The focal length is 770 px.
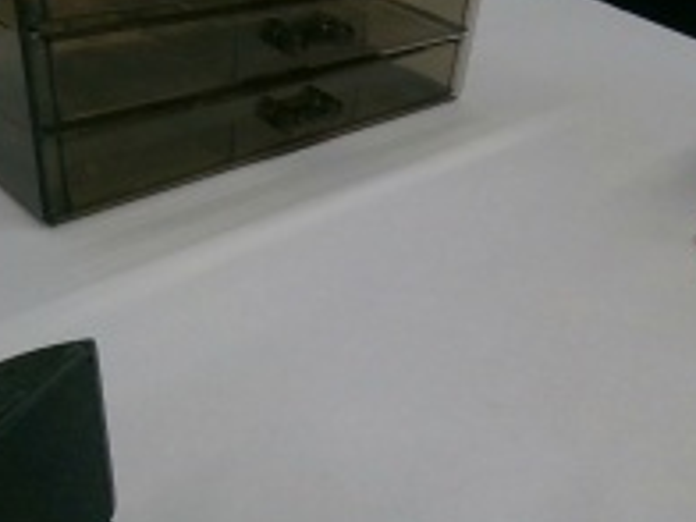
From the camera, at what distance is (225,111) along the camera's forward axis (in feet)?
1.038

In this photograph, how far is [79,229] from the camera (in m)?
0.287

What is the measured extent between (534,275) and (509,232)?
1.16 inches

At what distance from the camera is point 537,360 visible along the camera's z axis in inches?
10.14

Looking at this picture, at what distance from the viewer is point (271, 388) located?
0.764ft

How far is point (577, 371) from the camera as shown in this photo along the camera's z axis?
10.06 inches

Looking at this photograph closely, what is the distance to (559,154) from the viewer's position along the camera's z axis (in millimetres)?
387

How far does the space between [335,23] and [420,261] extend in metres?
0.113

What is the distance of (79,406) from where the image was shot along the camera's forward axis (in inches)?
3.12

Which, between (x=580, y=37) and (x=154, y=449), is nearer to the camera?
(x=154, y=449)

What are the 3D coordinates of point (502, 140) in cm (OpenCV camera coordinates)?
(7.9, -6.1, 39.1)

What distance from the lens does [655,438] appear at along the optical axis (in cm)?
23.4

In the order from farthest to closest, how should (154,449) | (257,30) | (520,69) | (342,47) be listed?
(520,69) > (342,47) > (257,30) > (154,449)

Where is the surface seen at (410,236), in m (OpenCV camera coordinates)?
(0.025, -0.010, 0.309)

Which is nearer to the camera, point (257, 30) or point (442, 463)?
point (442, 463)

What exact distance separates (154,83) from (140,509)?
15.7 cm

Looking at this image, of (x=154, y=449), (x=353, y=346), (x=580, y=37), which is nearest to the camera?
(x=154, y=449)

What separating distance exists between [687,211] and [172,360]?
0.828ft

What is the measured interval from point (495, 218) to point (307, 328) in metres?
0.113

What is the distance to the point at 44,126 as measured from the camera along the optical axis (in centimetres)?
26.6

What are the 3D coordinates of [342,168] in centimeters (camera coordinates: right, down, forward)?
(-0.2, -4.0, 34.6)

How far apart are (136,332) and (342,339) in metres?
0.065

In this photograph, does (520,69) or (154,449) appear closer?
(154,449)
